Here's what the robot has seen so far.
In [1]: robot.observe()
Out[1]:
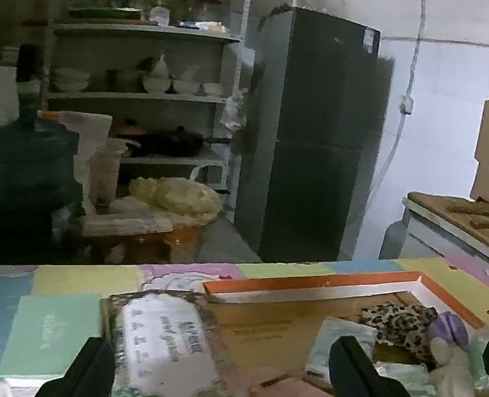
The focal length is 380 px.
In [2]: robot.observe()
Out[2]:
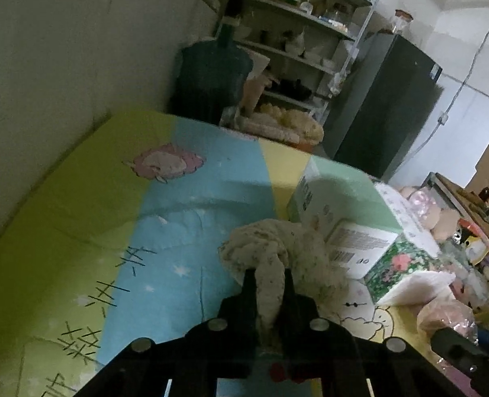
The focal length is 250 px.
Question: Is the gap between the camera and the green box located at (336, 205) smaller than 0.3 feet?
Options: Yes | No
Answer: No

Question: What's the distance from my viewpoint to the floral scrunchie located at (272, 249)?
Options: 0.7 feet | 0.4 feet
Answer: 0.4 feet

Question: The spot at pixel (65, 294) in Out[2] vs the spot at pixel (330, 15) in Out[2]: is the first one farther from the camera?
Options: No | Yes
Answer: No

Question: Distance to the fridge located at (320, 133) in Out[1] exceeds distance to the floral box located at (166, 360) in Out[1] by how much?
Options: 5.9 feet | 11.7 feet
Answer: 5.9 feet

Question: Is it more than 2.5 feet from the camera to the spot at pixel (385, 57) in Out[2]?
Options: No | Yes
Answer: Yes

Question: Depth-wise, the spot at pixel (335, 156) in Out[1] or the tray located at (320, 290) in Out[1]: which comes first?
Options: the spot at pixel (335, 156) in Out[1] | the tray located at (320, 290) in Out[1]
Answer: the tray located at (320, 290) in Out[1]

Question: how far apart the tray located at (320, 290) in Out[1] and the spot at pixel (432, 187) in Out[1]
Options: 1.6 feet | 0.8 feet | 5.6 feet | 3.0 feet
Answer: 5.6 feet

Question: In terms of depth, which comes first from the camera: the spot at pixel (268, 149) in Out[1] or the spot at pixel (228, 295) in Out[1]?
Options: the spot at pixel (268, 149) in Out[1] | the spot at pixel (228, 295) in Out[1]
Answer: the spot at pixel (228, 295) in Out[1]

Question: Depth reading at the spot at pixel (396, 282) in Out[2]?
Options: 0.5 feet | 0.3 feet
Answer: 0.5 feet

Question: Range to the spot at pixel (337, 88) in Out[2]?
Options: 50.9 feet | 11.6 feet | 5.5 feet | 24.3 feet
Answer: 5.5 feet

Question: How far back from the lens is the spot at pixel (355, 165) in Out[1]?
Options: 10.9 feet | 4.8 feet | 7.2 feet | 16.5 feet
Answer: 7.2 feet

